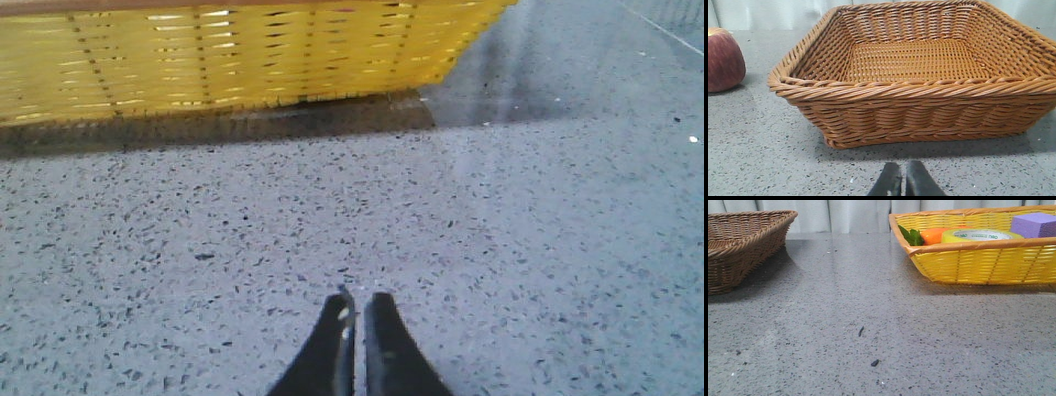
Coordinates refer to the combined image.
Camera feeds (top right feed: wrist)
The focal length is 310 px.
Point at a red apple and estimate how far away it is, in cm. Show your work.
Pixel: (719, 59)
Endpoints: (722, 29), (722, 91)
Size in pixels = 91 - 29 = 62 px
Physical size ≈ 7.0 cm
Distance from the camera = focal length × physical size / size in pixels = 310 × 7.0 / 62 = 35.0 cm
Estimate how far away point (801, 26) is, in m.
0.64
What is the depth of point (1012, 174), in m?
0.23
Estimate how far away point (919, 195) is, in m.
0.09
